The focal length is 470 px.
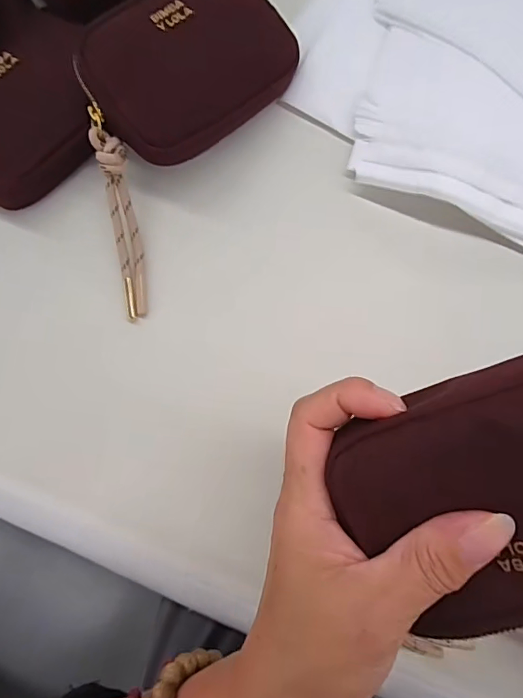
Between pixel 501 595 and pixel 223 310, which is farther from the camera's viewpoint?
pixel 223 310

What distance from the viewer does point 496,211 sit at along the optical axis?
256 millimetres

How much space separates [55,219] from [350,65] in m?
0.202

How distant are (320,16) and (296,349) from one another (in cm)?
20.5

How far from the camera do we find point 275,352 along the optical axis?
0.296m

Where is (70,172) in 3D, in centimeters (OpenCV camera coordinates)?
(-11.6, -10.7, 28.6)

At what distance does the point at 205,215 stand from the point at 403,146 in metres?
0.123

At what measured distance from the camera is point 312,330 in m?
0.294

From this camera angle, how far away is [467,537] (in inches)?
6.07

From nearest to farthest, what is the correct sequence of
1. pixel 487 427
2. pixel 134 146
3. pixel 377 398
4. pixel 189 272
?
pixel 487 427 → pixel 377 398 → pixel 134 146 → pixel 189 272

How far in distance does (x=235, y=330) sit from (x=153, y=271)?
0.200ft

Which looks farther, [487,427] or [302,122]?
[302,122]

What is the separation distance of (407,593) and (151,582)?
16.7 centimetres

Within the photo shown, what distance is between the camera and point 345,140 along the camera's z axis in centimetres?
27.4

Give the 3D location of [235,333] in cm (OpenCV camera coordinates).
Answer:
(-1.6, -1.0, 29.4)

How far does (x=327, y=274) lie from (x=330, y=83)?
4.46 inches

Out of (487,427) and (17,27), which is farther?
(17,27)

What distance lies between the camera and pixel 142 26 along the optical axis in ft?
0.809

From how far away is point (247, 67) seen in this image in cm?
26.1

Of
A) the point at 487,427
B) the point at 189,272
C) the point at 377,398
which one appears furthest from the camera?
the point at 189,272

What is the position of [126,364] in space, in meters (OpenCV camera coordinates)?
(-0.082, 0.009, 0.288)

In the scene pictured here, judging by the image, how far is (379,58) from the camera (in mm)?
272

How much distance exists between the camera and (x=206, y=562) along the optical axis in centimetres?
27.6
